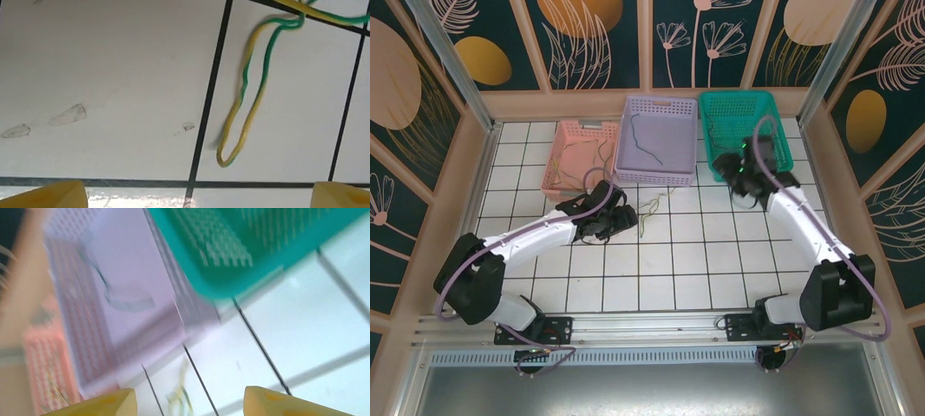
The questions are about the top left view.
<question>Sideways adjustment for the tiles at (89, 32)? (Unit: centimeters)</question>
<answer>Left 4.6 cm</answer>
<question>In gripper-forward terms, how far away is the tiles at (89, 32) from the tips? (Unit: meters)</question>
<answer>0.071 m</answer>
